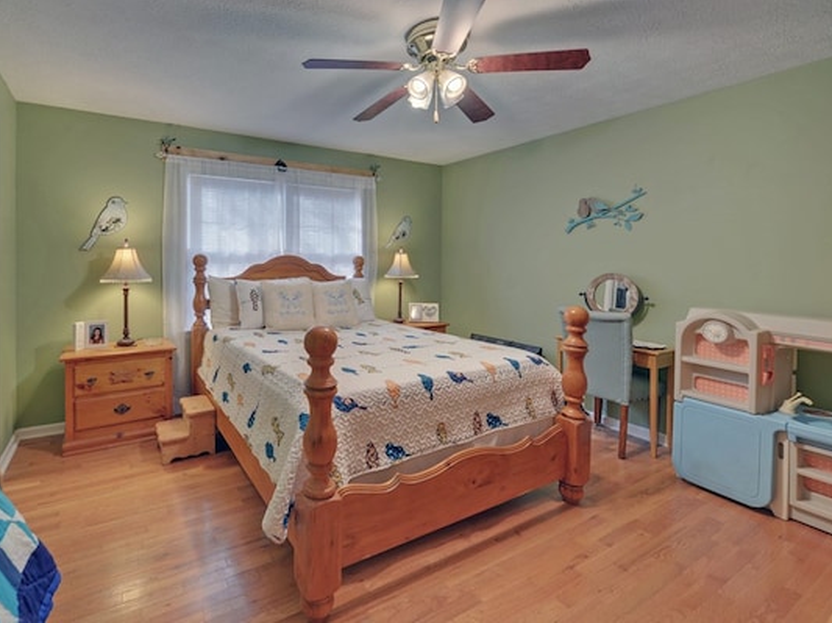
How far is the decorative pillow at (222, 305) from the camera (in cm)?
350.6
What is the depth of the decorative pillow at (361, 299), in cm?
389.1
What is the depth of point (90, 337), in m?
3.200
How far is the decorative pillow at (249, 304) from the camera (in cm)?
344.1
